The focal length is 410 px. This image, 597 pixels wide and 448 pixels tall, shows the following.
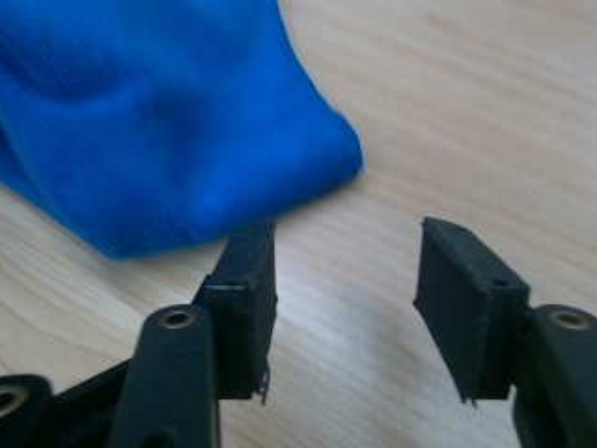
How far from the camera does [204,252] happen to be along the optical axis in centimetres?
14.5

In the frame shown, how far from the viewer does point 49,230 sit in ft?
0.502

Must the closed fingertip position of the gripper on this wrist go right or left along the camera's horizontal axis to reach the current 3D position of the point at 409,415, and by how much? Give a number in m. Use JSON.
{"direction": "right", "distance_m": 0.019}

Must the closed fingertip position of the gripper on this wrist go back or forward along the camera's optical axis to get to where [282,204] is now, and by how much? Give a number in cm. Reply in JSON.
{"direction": "forward", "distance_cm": 3.7}

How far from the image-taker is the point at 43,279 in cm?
14.3

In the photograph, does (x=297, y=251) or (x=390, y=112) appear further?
(x=390, y=112)

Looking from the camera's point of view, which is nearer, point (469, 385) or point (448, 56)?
point (469, 385)

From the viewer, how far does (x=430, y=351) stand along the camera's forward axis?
125 mm

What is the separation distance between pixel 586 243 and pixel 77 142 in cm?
17.9

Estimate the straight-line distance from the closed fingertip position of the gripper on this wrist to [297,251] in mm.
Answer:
35

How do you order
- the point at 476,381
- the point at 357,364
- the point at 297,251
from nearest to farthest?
the point at 476,381 → the point at 357,364 → the point at 297,251

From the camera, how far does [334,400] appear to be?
119 mm

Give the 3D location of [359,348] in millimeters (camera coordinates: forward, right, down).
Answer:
(126, 19, 39)

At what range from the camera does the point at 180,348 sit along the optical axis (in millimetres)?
61

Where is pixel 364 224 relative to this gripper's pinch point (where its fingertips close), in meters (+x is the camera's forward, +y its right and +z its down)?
(0.036, 0.011, -0.008)

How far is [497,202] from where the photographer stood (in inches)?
5.92

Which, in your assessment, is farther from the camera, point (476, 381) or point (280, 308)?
point (280, 308)

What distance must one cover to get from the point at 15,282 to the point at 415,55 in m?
0.192

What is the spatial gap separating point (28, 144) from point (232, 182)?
0.065 m

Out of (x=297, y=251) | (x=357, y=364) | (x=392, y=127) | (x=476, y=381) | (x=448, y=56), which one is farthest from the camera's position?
(x=448, y=56)

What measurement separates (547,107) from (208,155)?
14.8cm

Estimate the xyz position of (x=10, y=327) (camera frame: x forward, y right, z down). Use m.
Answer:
(0.134, -0.094, 0.034)

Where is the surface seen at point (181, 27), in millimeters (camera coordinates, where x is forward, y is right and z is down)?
(176, -50, -85)

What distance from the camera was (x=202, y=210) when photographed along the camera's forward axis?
14.2cm

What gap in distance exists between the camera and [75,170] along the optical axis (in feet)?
0.435

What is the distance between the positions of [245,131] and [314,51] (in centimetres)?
6.7
